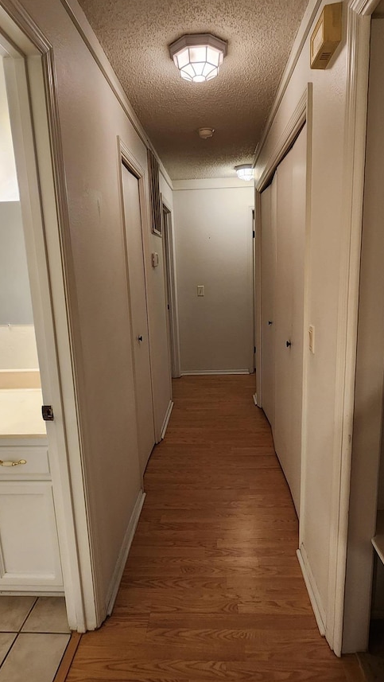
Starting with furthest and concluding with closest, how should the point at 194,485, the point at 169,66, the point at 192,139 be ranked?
1. the point at 192,139
2. the point at 194,485
3. the point at 169,66

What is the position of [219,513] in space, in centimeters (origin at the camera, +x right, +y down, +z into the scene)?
(16, 99, 215)

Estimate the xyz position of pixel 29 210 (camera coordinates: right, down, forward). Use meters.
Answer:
(-0.51, -0.41, 1.18)

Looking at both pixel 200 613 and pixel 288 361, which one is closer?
pixel 200 613

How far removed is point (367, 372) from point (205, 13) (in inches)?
58.2

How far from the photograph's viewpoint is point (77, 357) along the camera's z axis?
1.30 meters

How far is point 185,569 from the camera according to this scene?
1.77 m

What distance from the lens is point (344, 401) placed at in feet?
3.78

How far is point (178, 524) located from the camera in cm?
208

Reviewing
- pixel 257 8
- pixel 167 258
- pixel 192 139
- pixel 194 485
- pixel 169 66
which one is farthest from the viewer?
pixel 167 258

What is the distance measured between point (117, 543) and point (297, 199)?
185 cm

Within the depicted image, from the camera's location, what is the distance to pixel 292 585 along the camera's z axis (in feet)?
5.43

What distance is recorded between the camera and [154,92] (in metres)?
2.07

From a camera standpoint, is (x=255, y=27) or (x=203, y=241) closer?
(x=255, y=27)

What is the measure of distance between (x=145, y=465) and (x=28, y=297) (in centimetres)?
139

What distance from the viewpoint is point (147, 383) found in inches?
105

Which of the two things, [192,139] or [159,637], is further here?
[192,139]

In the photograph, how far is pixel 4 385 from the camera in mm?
1879

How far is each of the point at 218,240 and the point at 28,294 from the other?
118 inches

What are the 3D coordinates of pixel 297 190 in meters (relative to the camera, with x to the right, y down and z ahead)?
(0.51, -0.72, 1.79)

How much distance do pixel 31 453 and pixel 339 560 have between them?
1161mm

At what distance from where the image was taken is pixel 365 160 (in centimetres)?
101

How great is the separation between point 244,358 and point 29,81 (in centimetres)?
391
